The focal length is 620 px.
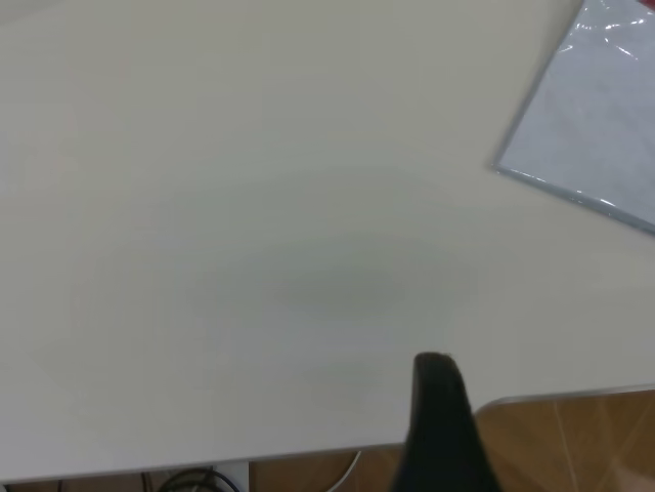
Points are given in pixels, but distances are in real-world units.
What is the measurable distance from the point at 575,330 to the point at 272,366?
229mm

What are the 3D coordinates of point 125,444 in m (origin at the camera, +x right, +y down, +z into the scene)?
(-0.148, 0.135, 0.448)

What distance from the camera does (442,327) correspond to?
479mm

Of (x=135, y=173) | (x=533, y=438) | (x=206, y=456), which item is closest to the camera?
(x=206, y=456)

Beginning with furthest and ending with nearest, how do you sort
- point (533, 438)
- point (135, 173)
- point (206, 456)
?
point (533, 438), point (135, 173), point (206, 456)

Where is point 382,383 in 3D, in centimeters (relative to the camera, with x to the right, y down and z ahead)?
(3.5, 9.6, 46.1)

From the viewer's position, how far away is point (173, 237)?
20.51 inches

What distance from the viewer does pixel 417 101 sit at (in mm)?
574

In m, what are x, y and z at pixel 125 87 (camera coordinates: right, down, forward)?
(-0.195, -0.155, 0.591)

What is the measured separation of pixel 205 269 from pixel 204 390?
0.10 metres

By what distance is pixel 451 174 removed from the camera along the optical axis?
540 millimetres

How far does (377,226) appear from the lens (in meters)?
0.52

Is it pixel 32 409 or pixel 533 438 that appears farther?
pixel 533 438

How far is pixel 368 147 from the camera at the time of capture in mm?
555

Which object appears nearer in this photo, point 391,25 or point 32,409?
point 32,409

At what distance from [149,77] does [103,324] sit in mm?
245

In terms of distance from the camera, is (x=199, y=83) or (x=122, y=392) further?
(x=199, y=83)

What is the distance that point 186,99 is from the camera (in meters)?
0.58

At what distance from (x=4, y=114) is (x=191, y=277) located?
250mm

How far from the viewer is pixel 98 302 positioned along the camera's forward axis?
49.7cm

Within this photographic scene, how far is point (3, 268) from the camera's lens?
0.51 m

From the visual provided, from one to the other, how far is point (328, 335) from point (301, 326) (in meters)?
0.02

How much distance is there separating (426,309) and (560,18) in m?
0.33
